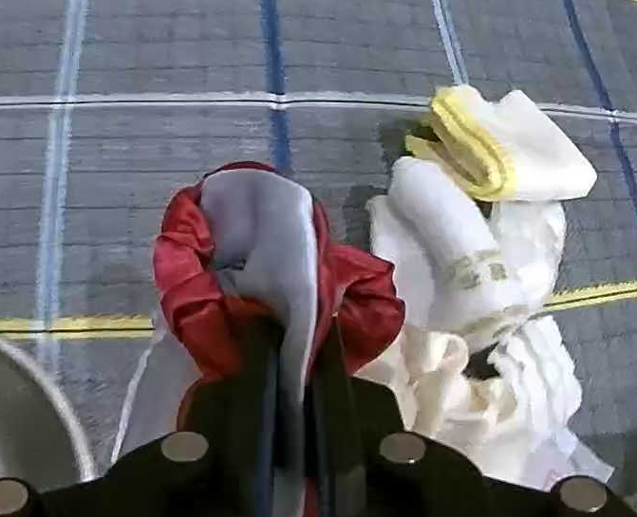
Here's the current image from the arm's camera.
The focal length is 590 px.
Q1. camera to the spot at pixel [327, 362] distance pls
(in centimetres) Tell me briefly.
A1. 10.5 cm.

Q2. Any idea how far the spot at pixel [212, 268] is from the red-and-grey satin scrunchie @ [277, 281], in centimetres? Tell me briefly.
A2. About 2.3 cm.

Q3. Which object lies further away from the lens, the spot at pixel [39, 72] or the red-and-grey satin scrunchie @ [277, 281]? Tell me briefly.
A3. The spot at pixel [39, 72] is farther.

Q4. From the camera, how far is the spot at pixel [619, 61], in centimetres? Tell me briefly.
A4. That's 34.2 cm.

Q5. What's the camera depth reading for the spot at pixel [19, 421], in centimetres? Tell me briefly.
A5. The spot at pixel [19, 421] sits about 18.5 cm away.

Q6. Is it the case that the spot at pixel [320, 339] lies farther from the camera than the spot at pixel [546, 219]? (Y/N)
A6. N

Q7. what's the real distance the spot at pixel [320, 339] to the spot at pixel [19, 421]
(in centimetres) Tell me briefly.
A7. Close to 13.8 cm.

